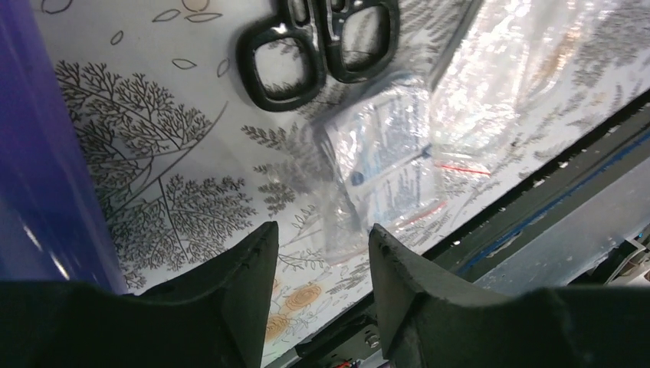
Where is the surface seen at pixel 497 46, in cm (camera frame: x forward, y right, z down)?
(15.6, 8.1, -6.7)

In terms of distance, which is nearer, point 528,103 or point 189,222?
point 189,222

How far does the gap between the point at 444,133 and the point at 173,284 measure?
15.6 centimetres

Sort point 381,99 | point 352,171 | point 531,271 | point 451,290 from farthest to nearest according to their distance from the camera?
point 531,271, point 352,171, point 381,99, point 451,290

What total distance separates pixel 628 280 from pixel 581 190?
713 millimetres

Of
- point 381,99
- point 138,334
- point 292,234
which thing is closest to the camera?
point 138,334

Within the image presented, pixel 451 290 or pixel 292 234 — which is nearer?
pixel 451 290

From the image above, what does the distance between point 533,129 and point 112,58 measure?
241 mm

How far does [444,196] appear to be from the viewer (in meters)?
0.23

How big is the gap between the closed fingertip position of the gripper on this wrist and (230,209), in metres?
0.04

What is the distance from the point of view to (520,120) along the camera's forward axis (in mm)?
209

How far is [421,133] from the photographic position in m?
0.16

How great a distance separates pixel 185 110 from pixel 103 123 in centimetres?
2.5

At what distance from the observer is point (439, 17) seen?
0.13m

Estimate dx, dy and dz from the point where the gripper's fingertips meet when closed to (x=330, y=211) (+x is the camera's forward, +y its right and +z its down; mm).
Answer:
(35, 4, -6)

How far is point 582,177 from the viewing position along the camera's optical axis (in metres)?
0.32

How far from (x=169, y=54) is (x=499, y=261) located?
38.2 centimetres

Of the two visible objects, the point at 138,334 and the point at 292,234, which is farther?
the point at 292,234

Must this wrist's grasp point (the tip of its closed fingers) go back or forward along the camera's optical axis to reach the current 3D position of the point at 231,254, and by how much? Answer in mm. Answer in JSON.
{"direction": "back", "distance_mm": 48}

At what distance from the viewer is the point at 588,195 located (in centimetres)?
35.7

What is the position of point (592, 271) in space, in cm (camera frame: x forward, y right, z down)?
(73.9, 60.2, 18.9)

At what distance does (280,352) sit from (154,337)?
0.840 feet

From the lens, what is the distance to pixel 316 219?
0.18 meters

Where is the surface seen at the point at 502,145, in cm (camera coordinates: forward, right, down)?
(21.8, 11.7, -2.8)

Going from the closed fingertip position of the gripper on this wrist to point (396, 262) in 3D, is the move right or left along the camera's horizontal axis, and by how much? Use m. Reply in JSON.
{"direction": "right", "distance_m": 0.023}

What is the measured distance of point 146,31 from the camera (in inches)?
3.68

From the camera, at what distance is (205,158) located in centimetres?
12.8
